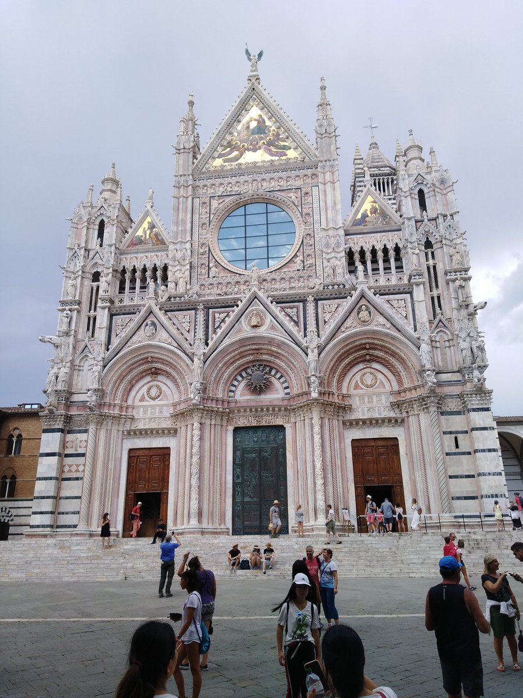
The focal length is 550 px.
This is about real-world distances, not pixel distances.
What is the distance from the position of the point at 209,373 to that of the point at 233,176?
11082mm

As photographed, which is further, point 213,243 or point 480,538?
point 213,243

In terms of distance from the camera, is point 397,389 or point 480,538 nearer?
point 480,538

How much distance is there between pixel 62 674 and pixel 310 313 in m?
19.4

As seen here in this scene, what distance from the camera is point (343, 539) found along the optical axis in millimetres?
17906

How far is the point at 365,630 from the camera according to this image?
816 cm

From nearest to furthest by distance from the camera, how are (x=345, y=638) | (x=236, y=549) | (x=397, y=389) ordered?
(x=345, y=638) < (x=236, y=549) < (x=397, y=389)

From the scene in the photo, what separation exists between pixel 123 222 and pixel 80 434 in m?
11.7

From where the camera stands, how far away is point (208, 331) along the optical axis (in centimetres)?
2502

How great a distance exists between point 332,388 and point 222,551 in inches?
340

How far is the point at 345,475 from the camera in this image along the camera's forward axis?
22453 mm

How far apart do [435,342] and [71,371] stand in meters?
16.2

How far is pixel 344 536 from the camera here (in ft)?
61.5

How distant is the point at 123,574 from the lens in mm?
15938

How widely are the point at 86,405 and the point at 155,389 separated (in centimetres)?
306

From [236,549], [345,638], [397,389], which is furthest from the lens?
[397,389]

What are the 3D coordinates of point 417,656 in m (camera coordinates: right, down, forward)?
(1.86, 3.68, 6.62)

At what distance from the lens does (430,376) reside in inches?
862

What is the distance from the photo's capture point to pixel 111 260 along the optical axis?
2708 centimetres

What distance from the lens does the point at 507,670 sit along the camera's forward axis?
6.14 meters

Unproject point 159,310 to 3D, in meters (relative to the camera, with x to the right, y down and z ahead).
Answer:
(-4.69, -1.78, 25.47)

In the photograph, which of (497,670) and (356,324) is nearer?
(497,670)

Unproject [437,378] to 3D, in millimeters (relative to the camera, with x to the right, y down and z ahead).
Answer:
(7248, 1234, 22828)
